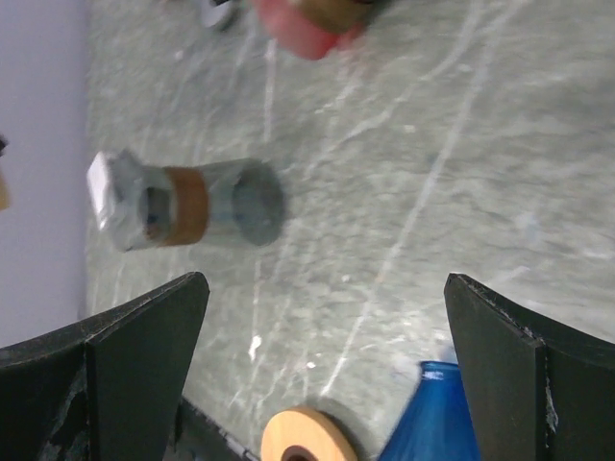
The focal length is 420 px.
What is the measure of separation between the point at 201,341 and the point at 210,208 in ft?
0.77

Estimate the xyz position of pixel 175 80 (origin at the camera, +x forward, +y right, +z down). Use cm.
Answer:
(53.1, -16.4, -18.7)

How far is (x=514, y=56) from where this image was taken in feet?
0.79

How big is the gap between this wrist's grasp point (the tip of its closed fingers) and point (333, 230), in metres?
0.21

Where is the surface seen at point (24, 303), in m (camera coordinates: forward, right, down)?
(0.768, -0.494, 0.127)

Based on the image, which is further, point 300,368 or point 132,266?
point 132,266

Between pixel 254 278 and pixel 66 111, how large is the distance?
550 millimetres

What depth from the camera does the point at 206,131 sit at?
1.598 ft

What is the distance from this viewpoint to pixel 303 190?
0.38 m

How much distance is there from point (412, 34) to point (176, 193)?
213 millimetres

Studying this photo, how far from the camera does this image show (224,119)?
1.512ft

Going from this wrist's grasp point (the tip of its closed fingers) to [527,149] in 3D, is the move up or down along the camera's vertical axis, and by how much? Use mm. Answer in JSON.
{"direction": "up", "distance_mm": 67}

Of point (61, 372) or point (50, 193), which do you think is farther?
point (50, 193)

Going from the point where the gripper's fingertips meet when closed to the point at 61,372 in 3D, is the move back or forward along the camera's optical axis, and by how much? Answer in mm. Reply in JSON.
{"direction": "back", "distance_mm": 73}

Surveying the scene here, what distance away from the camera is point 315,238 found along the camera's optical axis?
14.60 inches

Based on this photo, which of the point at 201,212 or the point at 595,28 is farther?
the point at 201,212

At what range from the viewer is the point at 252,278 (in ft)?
1.44

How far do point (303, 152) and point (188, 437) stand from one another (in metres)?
0.41

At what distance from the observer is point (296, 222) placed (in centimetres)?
38.8

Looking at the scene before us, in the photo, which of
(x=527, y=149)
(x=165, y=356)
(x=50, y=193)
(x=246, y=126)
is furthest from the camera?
(x=50, y=193)

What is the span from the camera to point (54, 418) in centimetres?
7.5

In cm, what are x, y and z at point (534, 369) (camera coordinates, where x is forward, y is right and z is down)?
(7.7, 4.4, 2.7)

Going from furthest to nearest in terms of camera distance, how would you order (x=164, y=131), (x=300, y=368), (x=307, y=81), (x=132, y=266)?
(x=132, y=266)
(x=164, y=131)
(x=300, y=368)
(x=307, y=81)

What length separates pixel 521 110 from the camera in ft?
0.79

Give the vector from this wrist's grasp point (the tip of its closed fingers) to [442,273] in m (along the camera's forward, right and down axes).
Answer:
(0.135, 0.087, 0.012)
